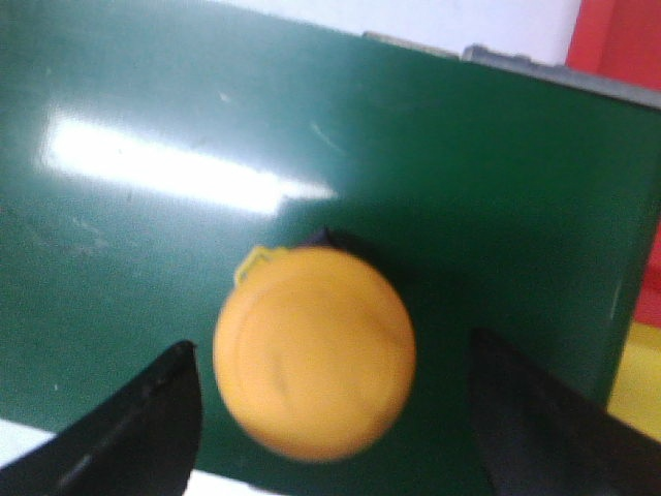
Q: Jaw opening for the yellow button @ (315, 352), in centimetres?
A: 4.1
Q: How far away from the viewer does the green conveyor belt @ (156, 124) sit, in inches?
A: 6.6
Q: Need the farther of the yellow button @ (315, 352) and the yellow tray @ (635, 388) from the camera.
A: yellow tray
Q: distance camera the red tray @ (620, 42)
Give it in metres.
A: 0.229
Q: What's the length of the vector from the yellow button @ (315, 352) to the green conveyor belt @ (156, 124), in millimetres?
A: 107
